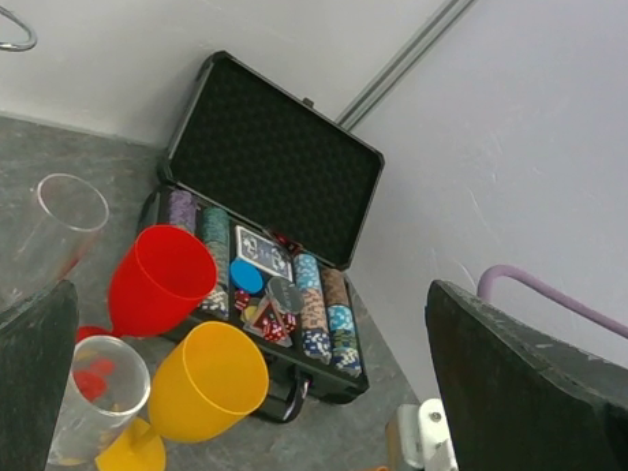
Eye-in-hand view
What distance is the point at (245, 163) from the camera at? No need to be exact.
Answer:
84 cm
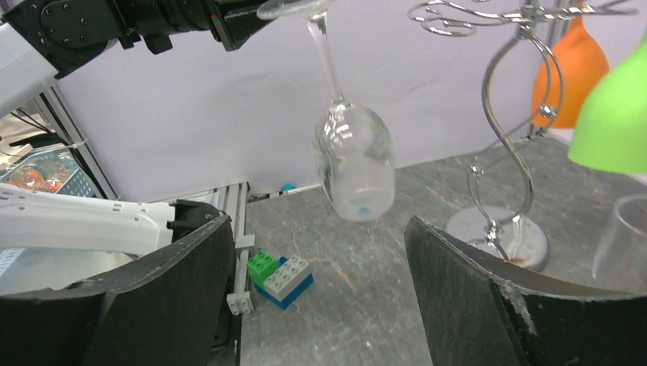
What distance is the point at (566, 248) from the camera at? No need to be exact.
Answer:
48 cm
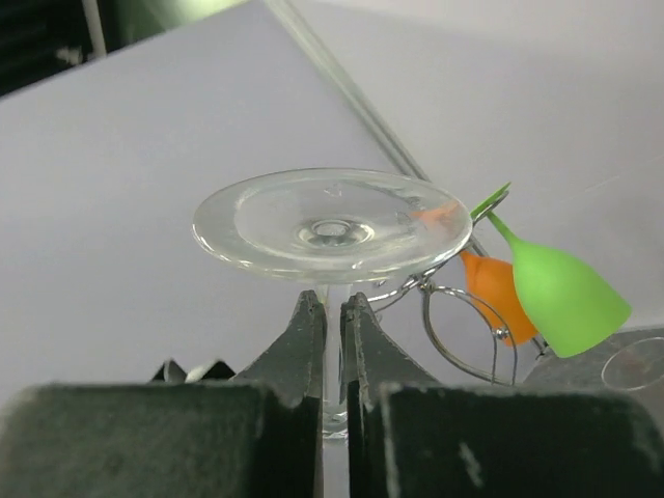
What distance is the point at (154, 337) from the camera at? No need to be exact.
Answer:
70 cm
